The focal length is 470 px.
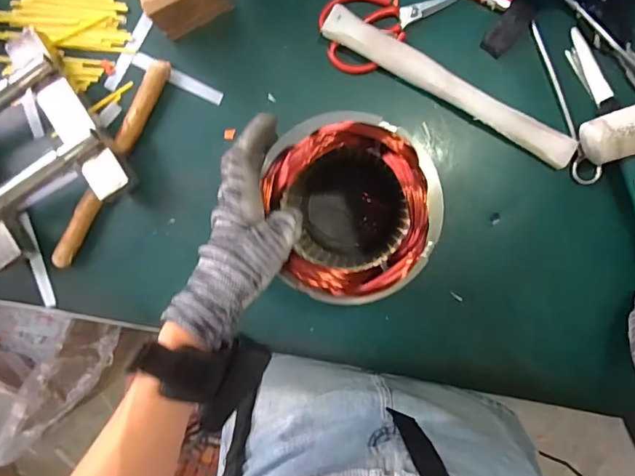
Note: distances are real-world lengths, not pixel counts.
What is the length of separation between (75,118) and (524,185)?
0.48 metres

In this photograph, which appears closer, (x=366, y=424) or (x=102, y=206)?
(x=366, y=424)

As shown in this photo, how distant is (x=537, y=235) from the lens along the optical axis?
20.40 inches

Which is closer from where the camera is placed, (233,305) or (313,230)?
(233,305)

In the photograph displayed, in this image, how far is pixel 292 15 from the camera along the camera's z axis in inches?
20.75

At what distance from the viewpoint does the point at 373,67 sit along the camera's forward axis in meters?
0.51

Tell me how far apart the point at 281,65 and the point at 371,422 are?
1.300 feet

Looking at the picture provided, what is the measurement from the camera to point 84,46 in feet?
1.75

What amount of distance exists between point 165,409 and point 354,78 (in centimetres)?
38.0

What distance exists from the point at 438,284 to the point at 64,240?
418 millimetres

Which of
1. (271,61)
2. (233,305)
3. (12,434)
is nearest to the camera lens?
(233,305)

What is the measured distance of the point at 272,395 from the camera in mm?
560

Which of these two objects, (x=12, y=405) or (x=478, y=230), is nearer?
(x=478, y=230)

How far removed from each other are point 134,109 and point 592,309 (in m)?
0.55

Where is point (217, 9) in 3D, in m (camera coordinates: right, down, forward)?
(-0.109, -0.250, 0.514)

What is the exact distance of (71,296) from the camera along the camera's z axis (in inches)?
21.88

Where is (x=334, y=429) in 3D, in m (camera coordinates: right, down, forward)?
(0.019, 0.195, 0.489)

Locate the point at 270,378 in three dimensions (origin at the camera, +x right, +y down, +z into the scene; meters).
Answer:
(-0.057, 0.171, 0.585)

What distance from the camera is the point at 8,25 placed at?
541mm

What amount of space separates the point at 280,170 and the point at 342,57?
218 mm

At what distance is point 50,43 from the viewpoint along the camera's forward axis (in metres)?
0.53

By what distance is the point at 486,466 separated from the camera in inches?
18.09

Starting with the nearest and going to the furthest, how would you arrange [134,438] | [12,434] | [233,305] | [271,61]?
[134,438]
[233,305]
[271,61]
[12,434]
